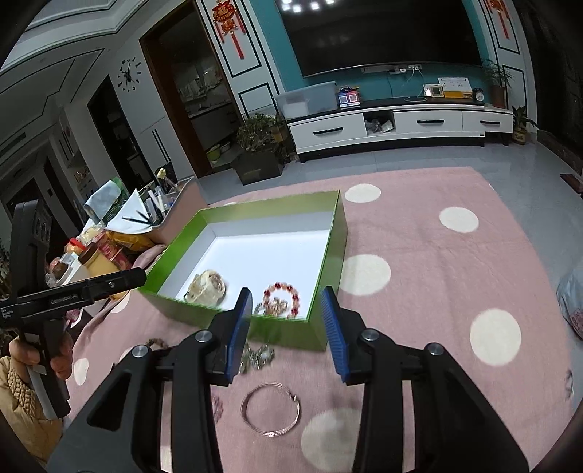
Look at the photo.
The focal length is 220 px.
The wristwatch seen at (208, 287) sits 29.3 cm from the camera.
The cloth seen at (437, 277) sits 22.9 cm from the camera.
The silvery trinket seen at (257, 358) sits 22.5 cm from the camera.
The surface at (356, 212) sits 38.1 cm from the camera.
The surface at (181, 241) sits 37.5 cm from the camera.
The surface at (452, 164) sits 120.4 cm from the camera.
